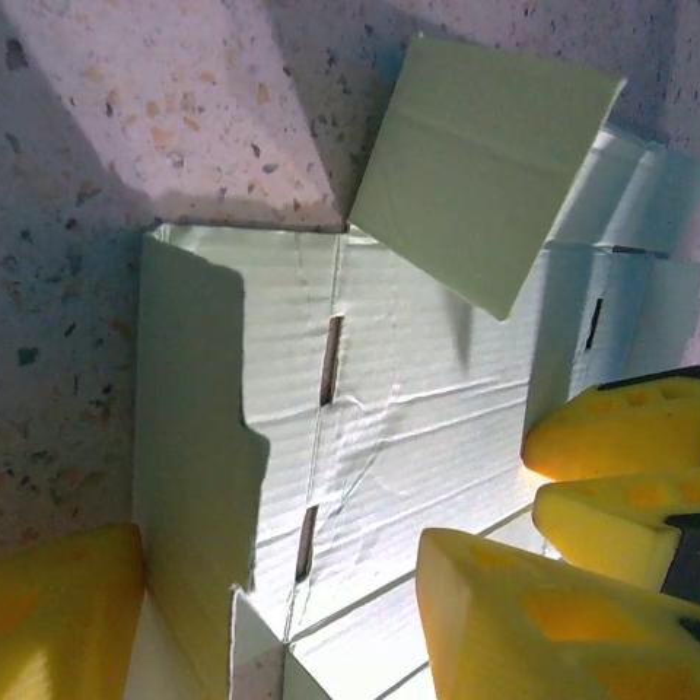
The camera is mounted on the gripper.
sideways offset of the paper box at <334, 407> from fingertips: right: 13 millimetres
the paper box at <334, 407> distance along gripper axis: 44 millimetres
